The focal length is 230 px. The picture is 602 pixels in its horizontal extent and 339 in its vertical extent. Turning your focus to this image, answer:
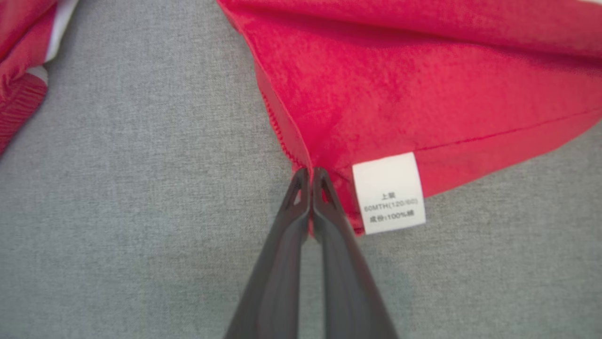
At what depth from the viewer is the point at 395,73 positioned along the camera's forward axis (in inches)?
4.29

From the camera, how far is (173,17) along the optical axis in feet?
0.44

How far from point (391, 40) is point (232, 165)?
10.1 cm

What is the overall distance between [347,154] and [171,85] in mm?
106

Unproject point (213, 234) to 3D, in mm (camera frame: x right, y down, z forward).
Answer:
(-47, 39, 123)

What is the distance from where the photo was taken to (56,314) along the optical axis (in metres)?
0.13

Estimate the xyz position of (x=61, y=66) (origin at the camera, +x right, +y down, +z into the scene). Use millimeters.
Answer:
(-154, -61, 139)

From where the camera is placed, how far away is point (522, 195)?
0.11 metres

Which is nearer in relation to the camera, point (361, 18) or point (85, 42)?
point (361, 18)

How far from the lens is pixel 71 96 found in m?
0.14

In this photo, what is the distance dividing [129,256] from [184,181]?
5.4cm

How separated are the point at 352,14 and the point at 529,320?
18.1 cm

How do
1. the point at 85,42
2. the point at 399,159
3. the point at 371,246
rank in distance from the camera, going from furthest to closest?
the point at 85,42 → the point at 371,246 → the point at 399,159

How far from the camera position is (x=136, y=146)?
12.9 cm

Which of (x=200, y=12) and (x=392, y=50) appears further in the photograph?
(x=200, y=12)

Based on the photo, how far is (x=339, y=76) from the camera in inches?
4.43

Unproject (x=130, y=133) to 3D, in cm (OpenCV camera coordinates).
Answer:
(-9.8, -1.6, 13.0)

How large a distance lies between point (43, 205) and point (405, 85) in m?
0.22

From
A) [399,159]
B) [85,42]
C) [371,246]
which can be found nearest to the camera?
[399,159]

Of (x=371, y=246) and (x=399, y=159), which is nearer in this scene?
(x=399, y=159)

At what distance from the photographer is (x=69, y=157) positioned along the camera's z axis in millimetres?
133

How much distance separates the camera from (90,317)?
0.13 metres

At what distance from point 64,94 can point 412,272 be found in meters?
0.23
